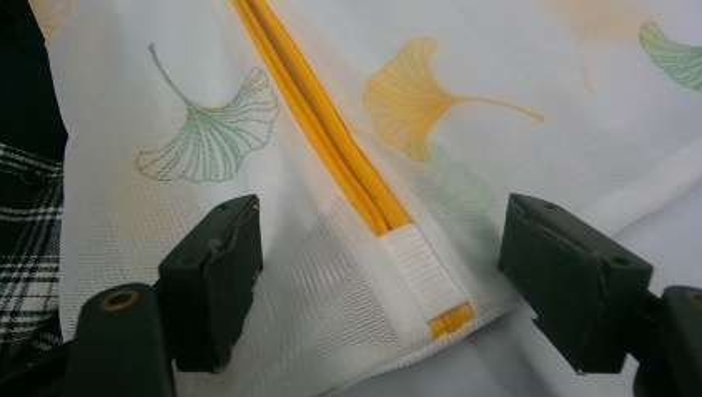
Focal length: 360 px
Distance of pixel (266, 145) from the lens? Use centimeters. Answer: In this image, the depth of pixel (266, 145) is roughly 12.1cm.
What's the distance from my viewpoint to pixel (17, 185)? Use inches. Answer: Pixel (17, 185) sits 7.4in from the camera.
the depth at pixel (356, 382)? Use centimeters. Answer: The distance between the lens and pixel (356, 382) is 7.9cm.
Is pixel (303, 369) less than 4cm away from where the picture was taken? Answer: No.
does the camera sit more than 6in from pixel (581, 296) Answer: No.
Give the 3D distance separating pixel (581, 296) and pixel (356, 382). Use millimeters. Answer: A string stretched from pixel (581, 296) to pixel (356, 382) would measure 48mm.
